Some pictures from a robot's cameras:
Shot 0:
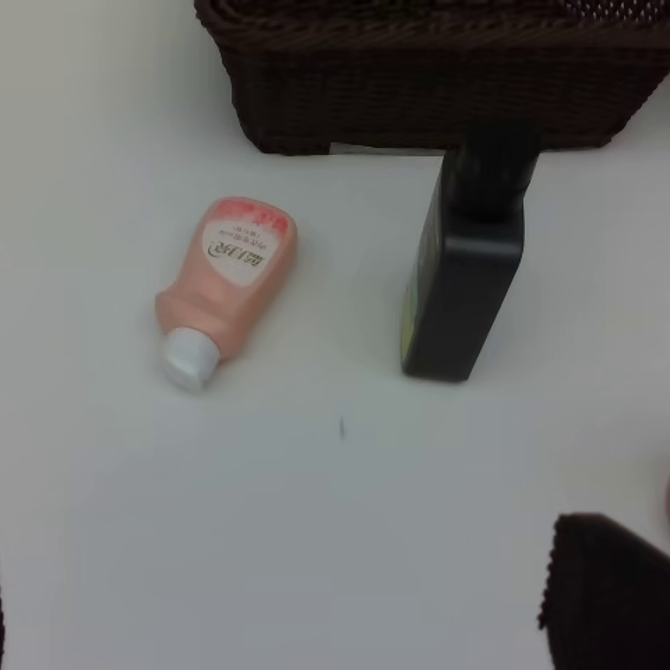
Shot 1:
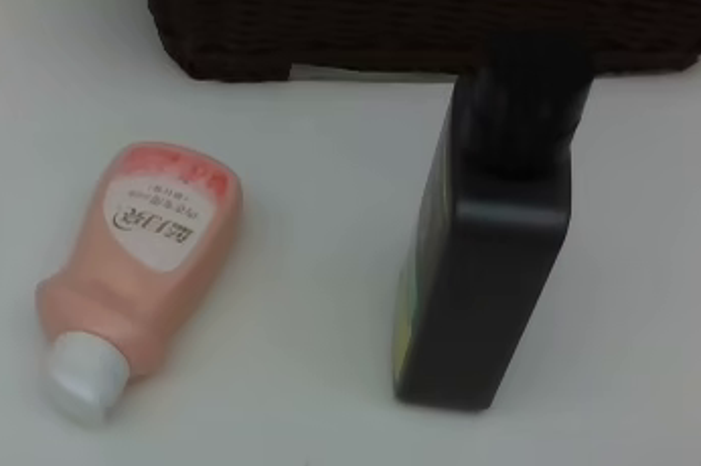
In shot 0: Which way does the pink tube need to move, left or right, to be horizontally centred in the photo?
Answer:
Right
